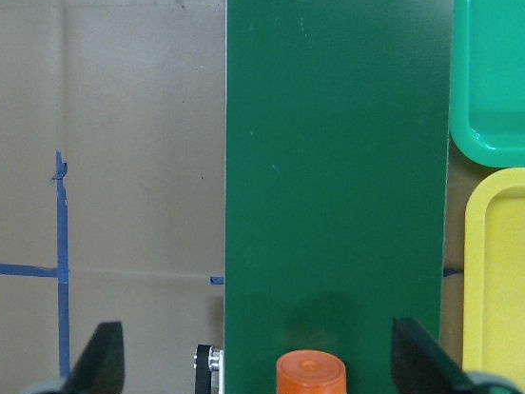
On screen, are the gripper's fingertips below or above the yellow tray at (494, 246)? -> below
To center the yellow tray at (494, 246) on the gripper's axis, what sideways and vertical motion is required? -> right by 20.8 centimeters, down by 2.1 centimeters
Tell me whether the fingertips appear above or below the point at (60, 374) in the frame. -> above
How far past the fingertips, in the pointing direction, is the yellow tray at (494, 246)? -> 19.4 centimeters
